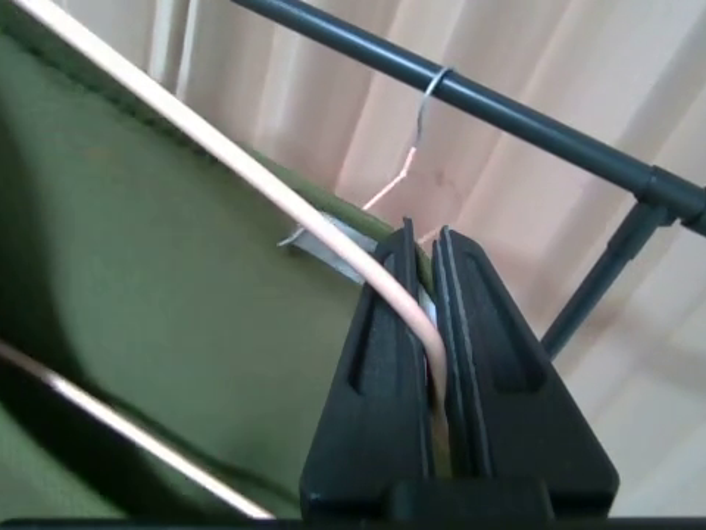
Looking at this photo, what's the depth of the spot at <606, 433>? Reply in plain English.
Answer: The z-distance from the camera to the spot at <606, 433> is 0.712 m.
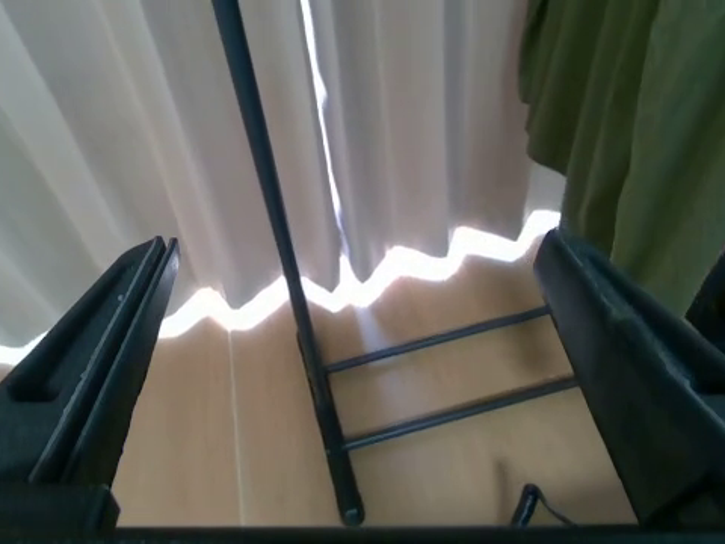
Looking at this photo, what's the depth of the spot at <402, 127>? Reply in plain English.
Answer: The z-distance from the camera to the spot at <402, 127> is 0.793 m.
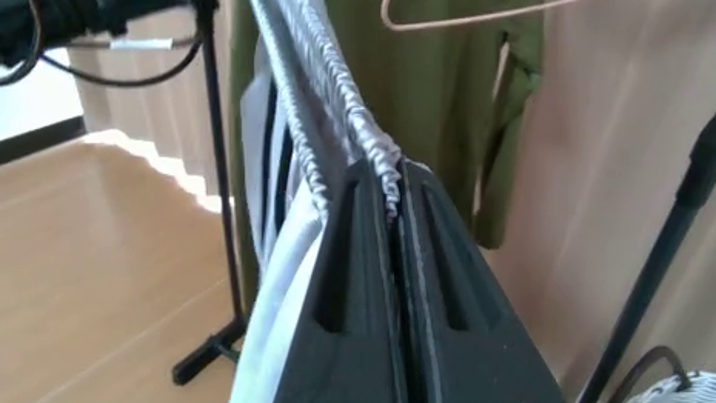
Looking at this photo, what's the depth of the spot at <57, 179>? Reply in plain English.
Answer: The z-distance from the camera to the spot at <57, 179> is 1.539 m.
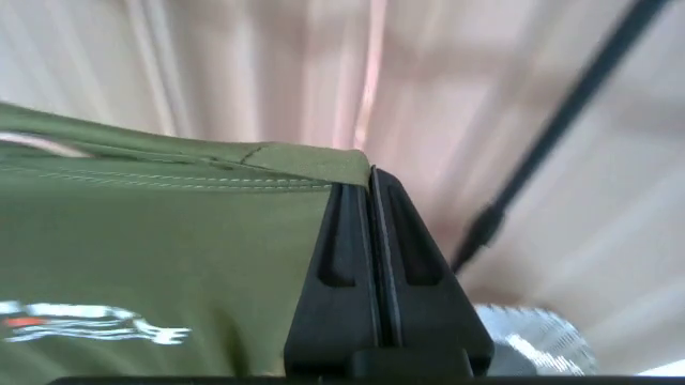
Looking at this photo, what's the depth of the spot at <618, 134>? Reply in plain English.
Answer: The z-distance from the camera to the spot at <618, 134> is 0.537 m.
